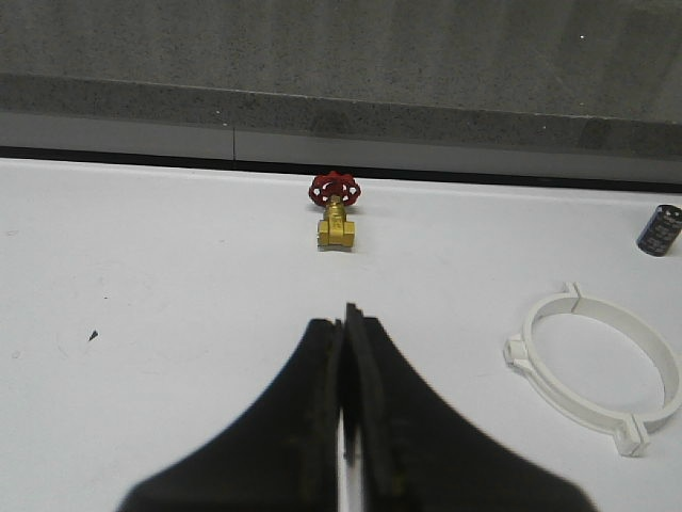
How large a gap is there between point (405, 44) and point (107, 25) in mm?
353

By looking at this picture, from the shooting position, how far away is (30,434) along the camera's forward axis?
336mm

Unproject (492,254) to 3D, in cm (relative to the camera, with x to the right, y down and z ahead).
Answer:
(14.8, 2.2, 51.3)

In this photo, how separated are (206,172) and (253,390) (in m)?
0.28

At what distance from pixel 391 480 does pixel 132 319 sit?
39.0 cm

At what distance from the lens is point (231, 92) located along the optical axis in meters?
0.52

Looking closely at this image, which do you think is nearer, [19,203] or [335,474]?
[335,474]

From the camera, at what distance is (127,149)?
1.871ft

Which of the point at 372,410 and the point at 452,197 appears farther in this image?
the point at 452,197

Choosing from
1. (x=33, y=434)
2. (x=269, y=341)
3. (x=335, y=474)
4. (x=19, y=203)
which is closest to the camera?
(x=335, y=474)

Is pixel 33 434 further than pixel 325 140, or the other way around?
pixel 325 140

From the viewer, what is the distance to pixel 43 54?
0.53m

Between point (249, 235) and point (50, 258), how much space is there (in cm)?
17.0

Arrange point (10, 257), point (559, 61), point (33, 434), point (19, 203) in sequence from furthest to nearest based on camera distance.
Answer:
point (559, 61), point (19, 203), point (10, 257), point (33, 434)

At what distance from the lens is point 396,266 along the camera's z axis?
48.9 centimetres

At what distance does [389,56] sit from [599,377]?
0.41 metres

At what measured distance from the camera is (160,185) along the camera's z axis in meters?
0.55

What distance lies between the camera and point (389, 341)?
109mm

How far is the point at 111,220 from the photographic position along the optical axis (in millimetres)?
498

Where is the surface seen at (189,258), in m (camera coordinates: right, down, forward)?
(-0.137, 0.024, 0.470)

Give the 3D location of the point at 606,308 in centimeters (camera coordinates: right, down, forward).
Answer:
(23.0, 6.6, 45.7)

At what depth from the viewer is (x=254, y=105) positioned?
0.53 meters

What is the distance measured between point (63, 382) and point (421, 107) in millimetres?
395
